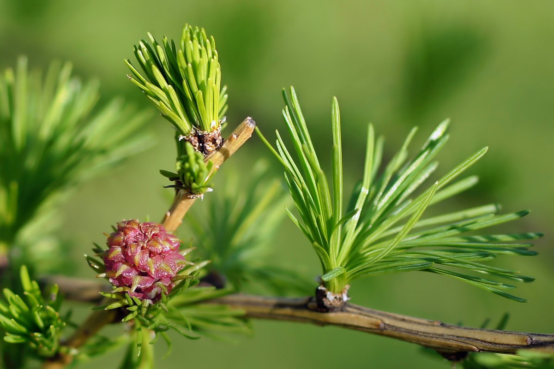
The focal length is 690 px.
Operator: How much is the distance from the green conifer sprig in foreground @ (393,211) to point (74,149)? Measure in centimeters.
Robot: It comes to 6.4 centimeters.
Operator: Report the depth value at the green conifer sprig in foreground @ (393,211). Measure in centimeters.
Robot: The green conifer sprig in foreground @ (393,211) sits about 10.4 centimeters away.
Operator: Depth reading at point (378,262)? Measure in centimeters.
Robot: Roughly 9.9 centimeters from the viewpoint.
